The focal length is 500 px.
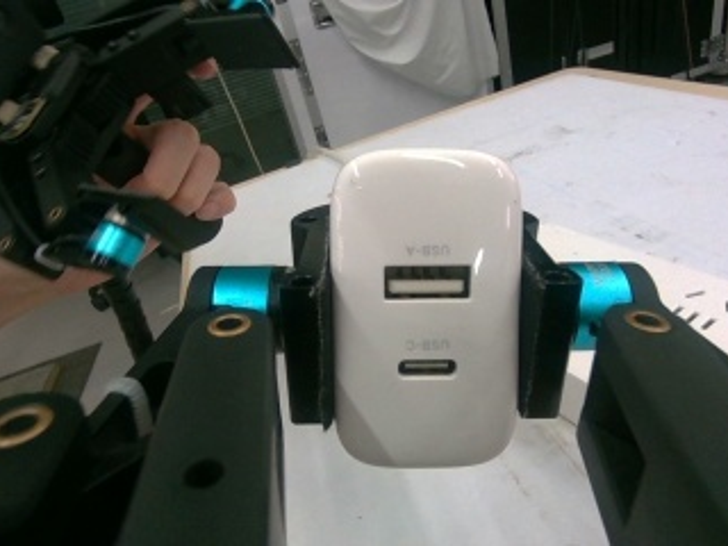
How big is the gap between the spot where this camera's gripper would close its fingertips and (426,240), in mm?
25

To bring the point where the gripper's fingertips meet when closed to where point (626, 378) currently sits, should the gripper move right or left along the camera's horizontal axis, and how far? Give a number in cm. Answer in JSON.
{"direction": "right", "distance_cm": 2.6}

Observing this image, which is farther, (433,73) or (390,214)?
(433,73)

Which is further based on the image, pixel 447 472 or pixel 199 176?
pixel 199 176

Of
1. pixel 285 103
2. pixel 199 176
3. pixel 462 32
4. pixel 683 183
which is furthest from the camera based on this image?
pixel 285 103

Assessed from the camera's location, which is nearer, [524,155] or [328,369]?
[328,369]

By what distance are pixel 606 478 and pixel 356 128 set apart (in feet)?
6.26

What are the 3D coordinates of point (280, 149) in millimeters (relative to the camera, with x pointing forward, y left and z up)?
(1996, 333, 499)

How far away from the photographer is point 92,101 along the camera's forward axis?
19.7 cm

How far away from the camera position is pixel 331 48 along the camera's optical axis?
1.72 m

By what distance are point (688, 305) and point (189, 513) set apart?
0.717 feet

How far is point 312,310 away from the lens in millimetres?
85

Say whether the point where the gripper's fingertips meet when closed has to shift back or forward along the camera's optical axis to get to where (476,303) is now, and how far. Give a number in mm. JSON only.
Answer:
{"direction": "back", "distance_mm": 21}

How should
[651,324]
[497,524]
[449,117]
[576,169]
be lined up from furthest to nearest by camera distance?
[449,117], [576,169], [497,524], [651,324]

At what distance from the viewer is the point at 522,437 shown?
0.21 metres

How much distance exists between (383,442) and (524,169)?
37.9 cm

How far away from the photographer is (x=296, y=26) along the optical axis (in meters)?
1.67

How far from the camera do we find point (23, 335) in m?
2.03

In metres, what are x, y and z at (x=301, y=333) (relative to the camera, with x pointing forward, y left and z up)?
(0.086, 0.011, -0.010)

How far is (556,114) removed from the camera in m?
0.52

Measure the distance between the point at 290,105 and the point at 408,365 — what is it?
6.109ft

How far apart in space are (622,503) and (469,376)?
0.105ft

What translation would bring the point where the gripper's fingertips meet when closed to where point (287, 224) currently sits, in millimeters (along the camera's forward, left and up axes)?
(353, 81, 52)

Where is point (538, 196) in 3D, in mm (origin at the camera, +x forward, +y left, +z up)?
(379, -134, 59)

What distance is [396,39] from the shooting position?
165.6 centimetres

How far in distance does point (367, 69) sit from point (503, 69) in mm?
497

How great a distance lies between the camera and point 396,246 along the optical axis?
0.300 feet
